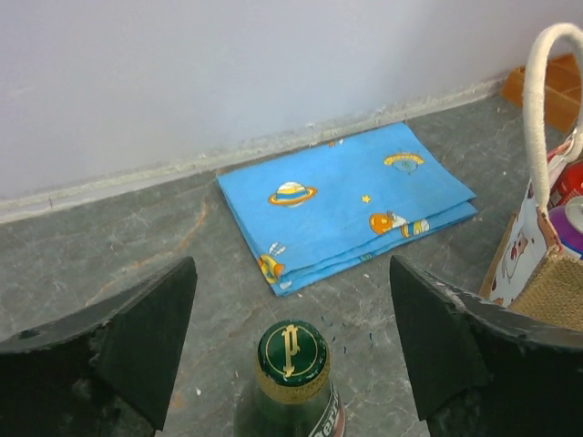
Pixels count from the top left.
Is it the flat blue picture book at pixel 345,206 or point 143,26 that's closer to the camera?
point 143,26
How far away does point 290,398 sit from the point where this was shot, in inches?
approximately 4.8 inches
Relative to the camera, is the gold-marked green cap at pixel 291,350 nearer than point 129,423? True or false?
false
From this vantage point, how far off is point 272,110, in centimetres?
approximately 45.8 centimetres
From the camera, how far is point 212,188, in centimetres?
approximately 44.5 centimetres
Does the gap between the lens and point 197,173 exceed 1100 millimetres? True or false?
false
